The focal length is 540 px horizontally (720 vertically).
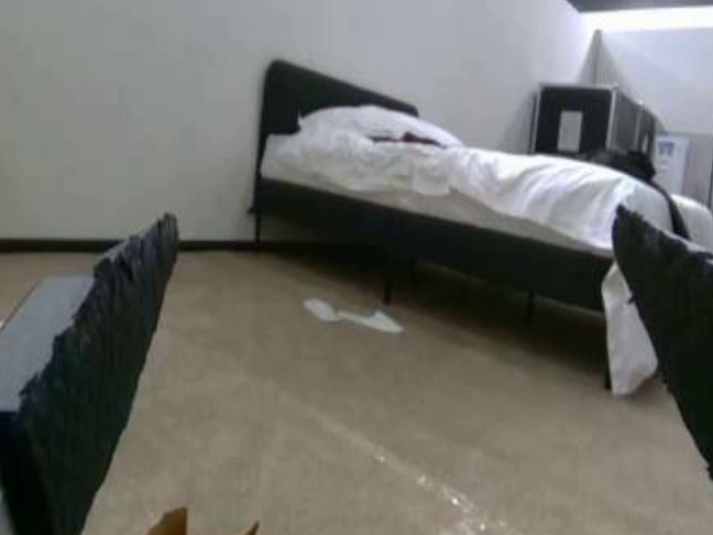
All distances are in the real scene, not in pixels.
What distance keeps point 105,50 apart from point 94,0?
16.0 centimetres

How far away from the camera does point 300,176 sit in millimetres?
2812

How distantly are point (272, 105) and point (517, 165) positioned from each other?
5.059ft

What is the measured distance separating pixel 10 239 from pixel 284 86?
4.920 ft

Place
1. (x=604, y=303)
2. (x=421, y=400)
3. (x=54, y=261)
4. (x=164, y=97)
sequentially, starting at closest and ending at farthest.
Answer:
(x=421, y=400)
(x=604, y=303)
(x=54, y=261)
(x=164, y=97)

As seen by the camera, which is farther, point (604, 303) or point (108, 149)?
point (108, 149)

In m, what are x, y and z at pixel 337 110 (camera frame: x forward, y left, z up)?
(3.022, 0.106, 0.664)

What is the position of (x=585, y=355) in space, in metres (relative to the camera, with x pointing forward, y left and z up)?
(2.150, -0.912, -0.259)

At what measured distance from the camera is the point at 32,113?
7.266 feet

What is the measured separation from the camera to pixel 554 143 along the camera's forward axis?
5424 millimetres

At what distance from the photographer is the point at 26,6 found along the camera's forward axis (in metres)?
2.14

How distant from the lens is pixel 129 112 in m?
2.50

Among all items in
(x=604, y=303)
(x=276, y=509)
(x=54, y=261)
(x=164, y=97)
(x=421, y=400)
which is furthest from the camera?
(x=164, y=97)

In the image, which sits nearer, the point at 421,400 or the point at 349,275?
the point at 421,400

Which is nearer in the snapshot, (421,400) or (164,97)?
(421,400)

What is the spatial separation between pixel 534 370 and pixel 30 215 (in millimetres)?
2063

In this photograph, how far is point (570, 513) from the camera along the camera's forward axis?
1.08 meters

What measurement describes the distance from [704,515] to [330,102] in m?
2.62

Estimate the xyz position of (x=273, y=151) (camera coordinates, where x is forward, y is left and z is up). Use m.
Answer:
(2.994, 0.460, 0.486)

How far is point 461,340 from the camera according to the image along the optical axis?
6.841 feet

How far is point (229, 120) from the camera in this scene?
114.29 inches

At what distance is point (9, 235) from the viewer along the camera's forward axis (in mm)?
2194

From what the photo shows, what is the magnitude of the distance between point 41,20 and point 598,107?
469.8 cm
